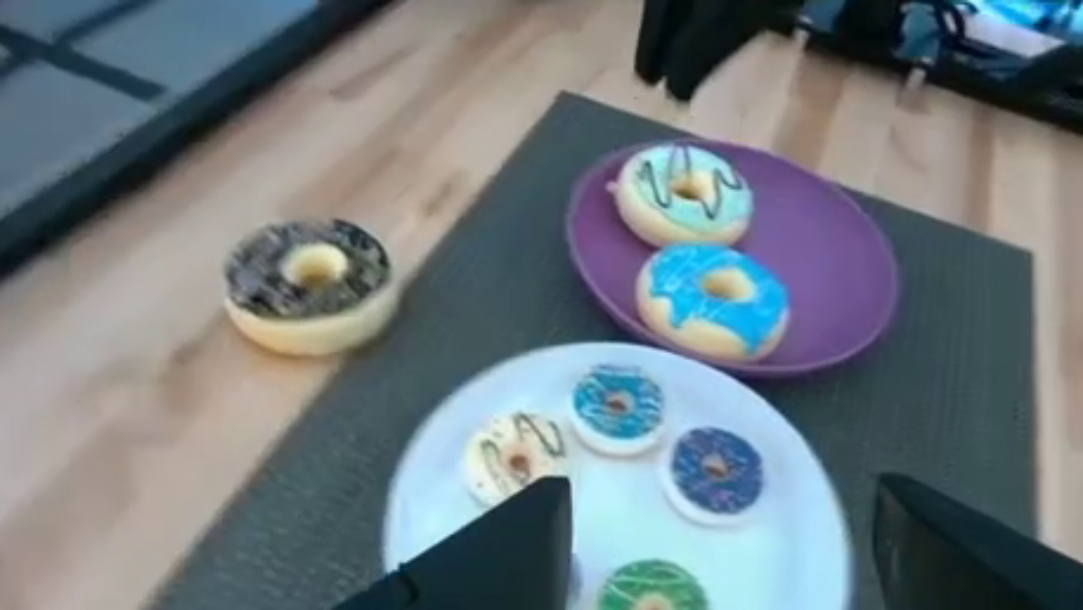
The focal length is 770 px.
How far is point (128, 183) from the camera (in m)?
0.423
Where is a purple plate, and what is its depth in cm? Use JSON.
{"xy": [812, 239], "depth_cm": 49.7}
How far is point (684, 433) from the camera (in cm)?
37.3
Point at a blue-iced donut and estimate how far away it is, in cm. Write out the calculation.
Position in the image: (712, 299)
Edges: (639, 276), (787, 325)
Span in pixels = sqrt((787 - 639)**2 + (325 - 276)**2) = 156 px
Actual span ~ 8.2 cm
Distance = focal length * actual span / span in pixels = 770 * 8.2 / 156 = 40.5 cm
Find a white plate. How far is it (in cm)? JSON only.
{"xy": [772, 566], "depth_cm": 34.5}
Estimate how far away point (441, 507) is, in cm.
32.7
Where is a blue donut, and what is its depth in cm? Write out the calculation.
Position in the image: (717, 464)
Edges: (672, 471), (762, 471)
Span in pixels = 762 - 672 = 90 px
Actual span ~ 4.3 cm
Distance = focal length * actual span / span in pixels = 770 * 4.3 / 90 = 36.8 cm
